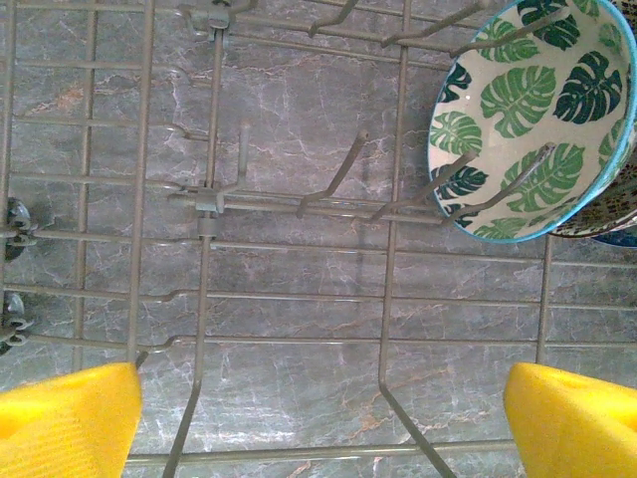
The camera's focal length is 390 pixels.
From the camera, how far is pixel (323, 89)? No need to be exact.
Answer:
26 cm
is pixel (60, 247) further away than 48 cm from cam
Answer:
No
Between pixel (323, 89) and pixel (233, 233), what's the distance? No need to be exact.
Answer:
11 cm
Camera-to-pixel (233, 233) range? No need to be exact.
Answer:
25 cm
Guess how far pixel (296, 413) is from the lens. No need to be exact.
Answer:
26 cm
I need to know which of pixel (201, 102) and pixel (481, 435) is farther from the camera.
Answer:
Pixel (481, 435)
Compute the depth of pixel (583, 340) in camera coordinates. No need to be exact.
Answer:
30 cm
